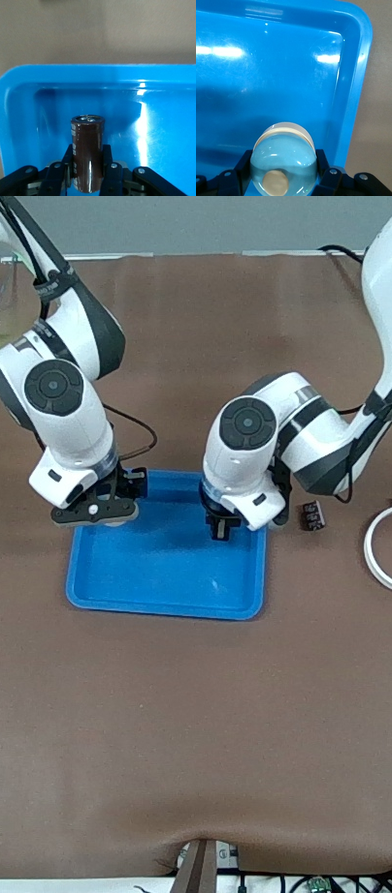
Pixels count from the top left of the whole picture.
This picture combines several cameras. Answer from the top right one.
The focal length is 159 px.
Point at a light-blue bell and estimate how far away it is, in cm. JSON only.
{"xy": [283, 157], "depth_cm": 12.0}
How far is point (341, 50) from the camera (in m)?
0.21
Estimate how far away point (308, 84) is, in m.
0.21
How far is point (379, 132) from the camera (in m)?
0.22
